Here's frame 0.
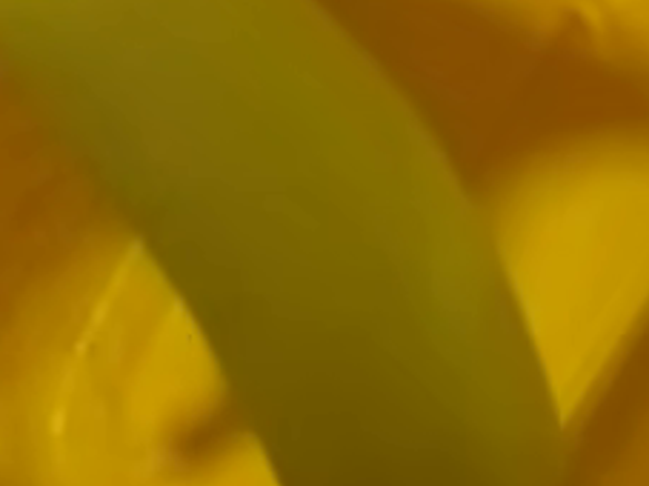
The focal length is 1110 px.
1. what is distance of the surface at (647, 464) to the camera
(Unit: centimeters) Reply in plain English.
Somewhere near 23.9 centimetres.
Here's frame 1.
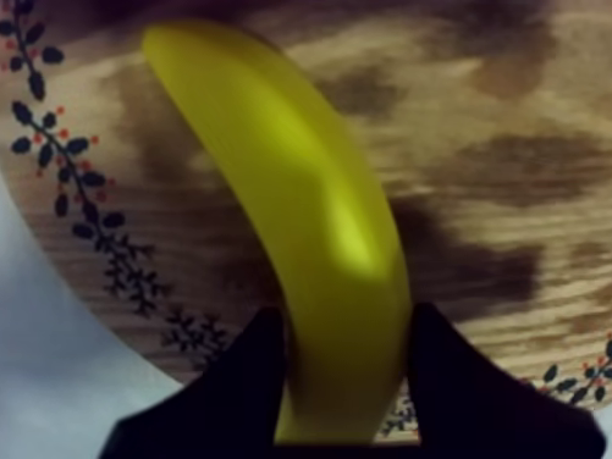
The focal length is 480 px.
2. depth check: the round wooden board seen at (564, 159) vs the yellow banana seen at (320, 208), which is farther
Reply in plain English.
I'd go with the round wooden board.
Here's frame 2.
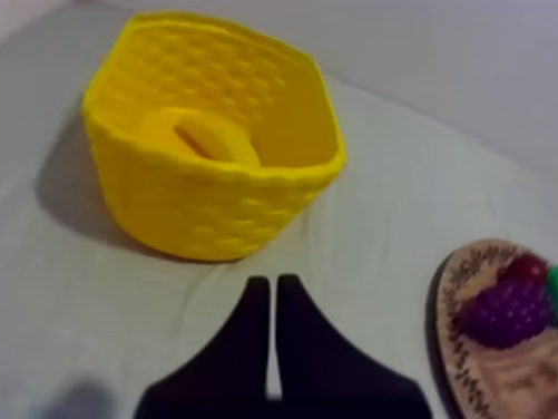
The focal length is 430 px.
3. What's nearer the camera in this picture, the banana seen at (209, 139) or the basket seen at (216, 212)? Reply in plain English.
That's the basket.
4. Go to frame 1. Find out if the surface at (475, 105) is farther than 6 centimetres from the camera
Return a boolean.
True
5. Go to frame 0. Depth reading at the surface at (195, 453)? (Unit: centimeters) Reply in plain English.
It's about 26.3 centimetres away.
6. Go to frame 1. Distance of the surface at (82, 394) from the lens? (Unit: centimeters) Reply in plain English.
Around 18.8 centimetres.
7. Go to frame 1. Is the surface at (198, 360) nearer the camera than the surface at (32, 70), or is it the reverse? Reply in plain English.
the surface at (32, 70)
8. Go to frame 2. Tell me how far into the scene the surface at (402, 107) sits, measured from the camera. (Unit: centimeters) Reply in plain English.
The camera is 67.7 centimetres from the surface at (402, 107).
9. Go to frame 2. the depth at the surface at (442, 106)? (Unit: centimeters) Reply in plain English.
Close to 66.8 centimetres.
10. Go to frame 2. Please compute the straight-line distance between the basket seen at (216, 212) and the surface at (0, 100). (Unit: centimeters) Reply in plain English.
It comes to 33.5 centimetres.
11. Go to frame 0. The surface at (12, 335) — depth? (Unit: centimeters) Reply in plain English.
Approximately 24.5 centimetres.
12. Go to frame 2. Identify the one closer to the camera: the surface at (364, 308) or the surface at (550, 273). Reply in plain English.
That's the surface at (364, 308).
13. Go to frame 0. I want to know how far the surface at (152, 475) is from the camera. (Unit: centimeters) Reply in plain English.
It's roughly 26.3 centimetres from the lens.
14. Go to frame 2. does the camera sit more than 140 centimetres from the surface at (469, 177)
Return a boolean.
False
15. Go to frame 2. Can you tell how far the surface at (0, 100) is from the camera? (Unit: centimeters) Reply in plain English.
Around 41.9 centimetres.
